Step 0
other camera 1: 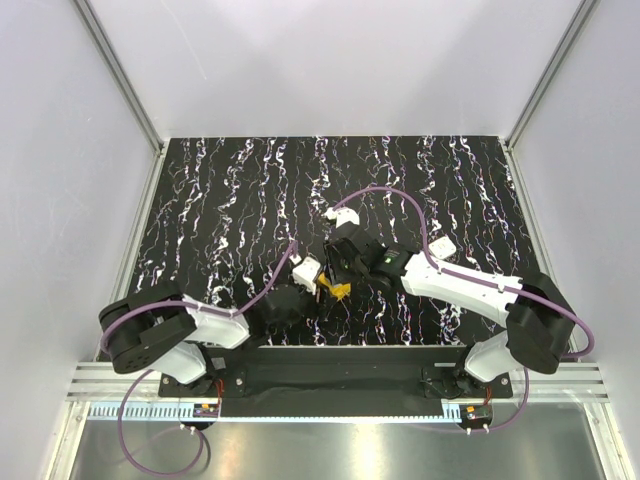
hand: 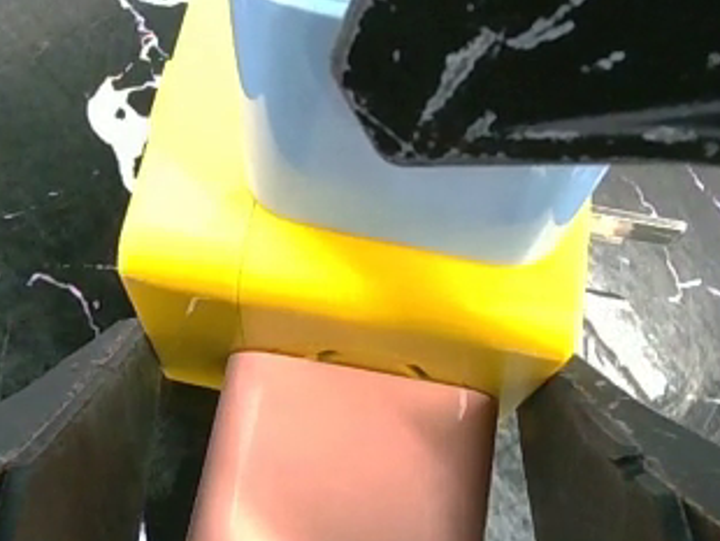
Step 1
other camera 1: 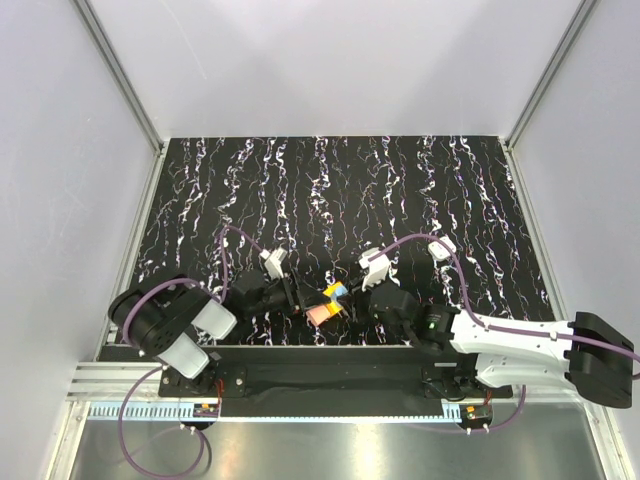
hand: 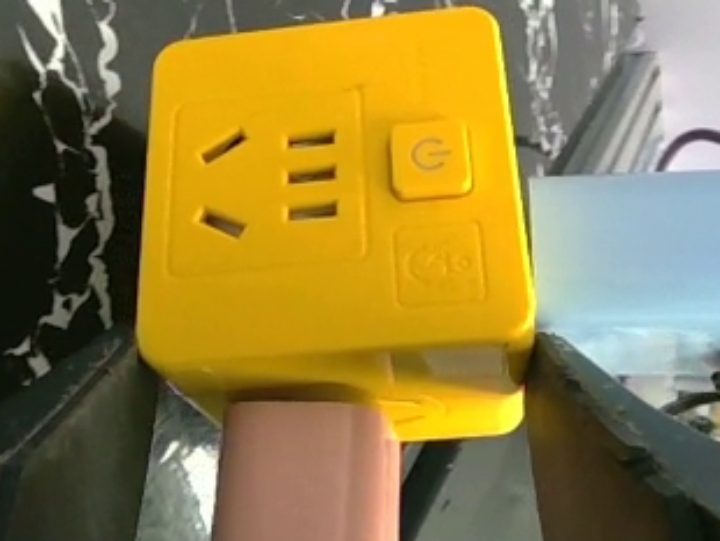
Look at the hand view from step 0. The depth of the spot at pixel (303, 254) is 11.1cm.
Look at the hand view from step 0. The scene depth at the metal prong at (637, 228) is 20.7cm.
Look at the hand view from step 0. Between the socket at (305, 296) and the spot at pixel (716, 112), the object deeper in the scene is the socket at (305, 296).
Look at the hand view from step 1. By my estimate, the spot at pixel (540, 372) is 14.1cm from the camera.
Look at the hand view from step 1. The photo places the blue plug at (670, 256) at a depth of 14.3cm.
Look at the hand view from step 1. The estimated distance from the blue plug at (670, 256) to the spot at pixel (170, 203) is 7.8cm.
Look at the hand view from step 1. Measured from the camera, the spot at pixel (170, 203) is 13.7cm away.
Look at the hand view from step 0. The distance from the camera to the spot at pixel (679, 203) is 21.2cm.
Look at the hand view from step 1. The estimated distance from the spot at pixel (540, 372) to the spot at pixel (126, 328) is 6.5cm.
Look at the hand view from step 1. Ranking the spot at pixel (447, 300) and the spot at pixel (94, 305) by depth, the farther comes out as the spot at pixel (94, 305).
